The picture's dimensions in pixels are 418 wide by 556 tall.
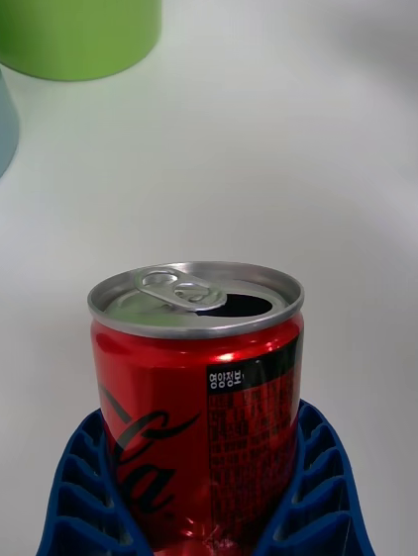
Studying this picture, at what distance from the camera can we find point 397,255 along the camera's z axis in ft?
0.869

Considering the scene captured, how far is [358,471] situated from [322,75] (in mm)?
302

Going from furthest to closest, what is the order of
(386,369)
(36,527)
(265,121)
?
(265,121) → (386,369) → (36,527)

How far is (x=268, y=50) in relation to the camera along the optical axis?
1.088 ft

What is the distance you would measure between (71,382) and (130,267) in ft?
0.244

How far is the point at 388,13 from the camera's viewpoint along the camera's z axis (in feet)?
1.234

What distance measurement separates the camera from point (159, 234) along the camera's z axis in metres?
0.250

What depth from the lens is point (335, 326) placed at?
0.239m

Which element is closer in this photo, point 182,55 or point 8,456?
point 8,456

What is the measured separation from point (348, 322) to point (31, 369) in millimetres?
187

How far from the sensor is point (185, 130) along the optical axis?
0.938ft

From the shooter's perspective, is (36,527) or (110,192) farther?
(110,192)

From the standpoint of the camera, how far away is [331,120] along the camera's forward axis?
1.015ft

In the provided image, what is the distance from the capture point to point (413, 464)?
0.695 feet

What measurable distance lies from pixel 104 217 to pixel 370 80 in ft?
0.850

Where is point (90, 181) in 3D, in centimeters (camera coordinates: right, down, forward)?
(-7.9, -6.4, 25.9)

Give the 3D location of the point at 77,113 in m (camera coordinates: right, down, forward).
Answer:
(-0.094, -0.119, 0.279)

